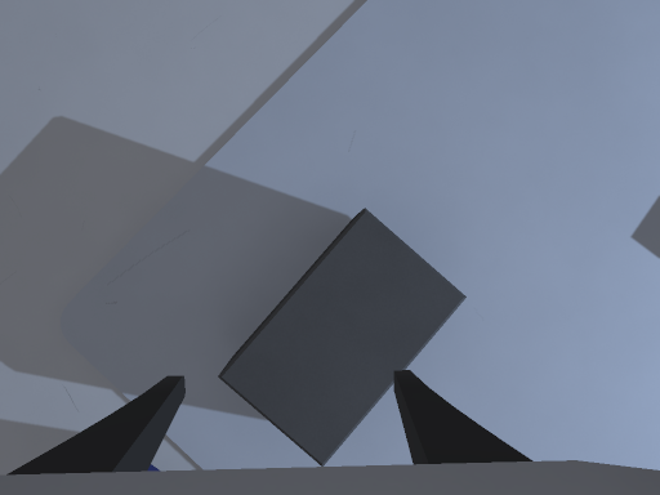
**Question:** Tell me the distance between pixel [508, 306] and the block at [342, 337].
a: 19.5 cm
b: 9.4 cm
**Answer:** b

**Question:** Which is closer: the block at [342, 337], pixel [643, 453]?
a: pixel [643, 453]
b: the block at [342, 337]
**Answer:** b

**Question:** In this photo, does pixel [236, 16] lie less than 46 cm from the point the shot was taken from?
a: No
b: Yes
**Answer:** b

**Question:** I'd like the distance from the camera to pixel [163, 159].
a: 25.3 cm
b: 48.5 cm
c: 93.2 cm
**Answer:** a

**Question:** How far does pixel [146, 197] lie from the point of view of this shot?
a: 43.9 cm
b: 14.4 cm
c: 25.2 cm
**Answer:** c

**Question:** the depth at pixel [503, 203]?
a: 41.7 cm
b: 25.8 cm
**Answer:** b

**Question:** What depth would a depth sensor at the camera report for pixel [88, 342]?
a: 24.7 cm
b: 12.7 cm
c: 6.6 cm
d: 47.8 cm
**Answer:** a

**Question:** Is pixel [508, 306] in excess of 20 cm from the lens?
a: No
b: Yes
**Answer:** b

